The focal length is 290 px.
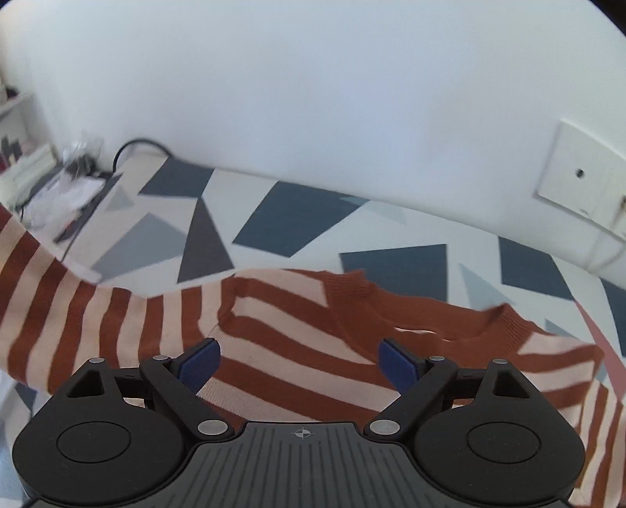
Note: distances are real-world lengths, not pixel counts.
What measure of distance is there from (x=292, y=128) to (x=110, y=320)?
0.27 metres

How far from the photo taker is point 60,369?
192 mm

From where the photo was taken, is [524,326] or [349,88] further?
[349,88]

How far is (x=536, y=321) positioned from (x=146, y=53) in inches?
21.81

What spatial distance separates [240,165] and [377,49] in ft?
0.74

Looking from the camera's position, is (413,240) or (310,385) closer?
(310,385)

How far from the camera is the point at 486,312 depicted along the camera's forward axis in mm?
211

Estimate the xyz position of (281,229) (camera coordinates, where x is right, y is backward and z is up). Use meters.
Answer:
(-0.017, -0.297, 0.044)

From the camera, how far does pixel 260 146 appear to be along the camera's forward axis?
33.1 cm

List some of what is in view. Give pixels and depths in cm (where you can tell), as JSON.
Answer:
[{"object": "rust-and-cream striped sweater", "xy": [297, 332], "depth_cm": 21.3}, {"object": "patterned table cover", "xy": [290, 223], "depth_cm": 30.3}, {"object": "lifted sleeve", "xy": [47, 297]}]

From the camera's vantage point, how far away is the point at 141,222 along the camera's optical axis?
12.56 inches

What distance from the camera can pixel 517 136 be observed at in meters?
0.20

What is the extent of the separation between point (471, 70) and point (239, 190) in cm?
29.3

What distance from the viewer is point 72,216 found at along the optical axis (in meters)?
0.35

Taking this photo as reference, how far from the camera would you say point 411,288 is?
0.24 metres

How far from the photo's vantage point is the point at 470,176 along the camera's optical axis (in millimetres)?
254

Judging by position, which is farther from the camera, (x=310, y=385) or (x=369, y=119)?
(x=369, y=119)

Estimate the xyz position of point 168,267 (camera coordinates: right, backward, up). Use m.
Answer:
(-0.128, -0.269, 0.005)
